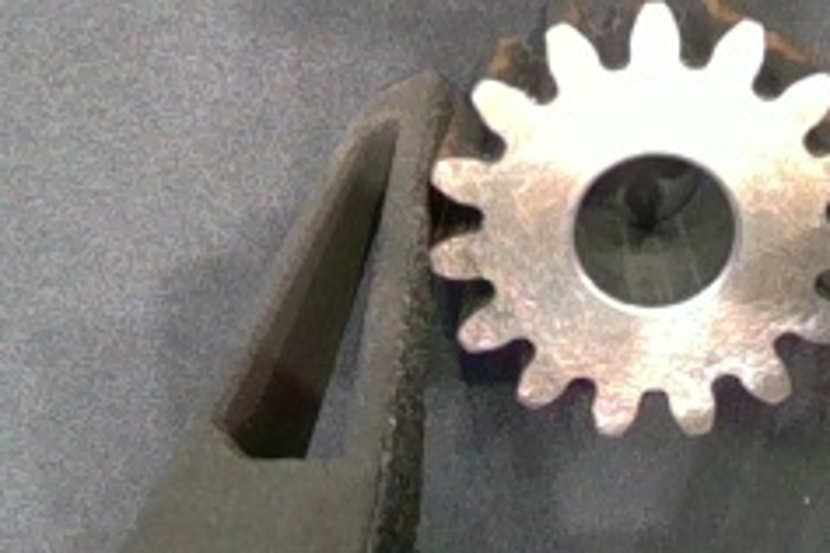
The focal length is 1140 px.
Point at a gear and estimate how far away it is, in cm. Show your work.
Pixel: (660, 145)
Edges: (654, 5), (654, 390)
Apparent size = 390 - 5 = 385 px
Real size: about 3.4 cm
Depth = focal length * real size / apparent size = 1140 * 3.4 / 385 = 10.1 cm
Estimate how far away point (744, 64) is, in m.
0.09
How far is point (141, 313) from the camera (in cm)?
13.4
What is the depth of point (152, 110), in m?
0.13
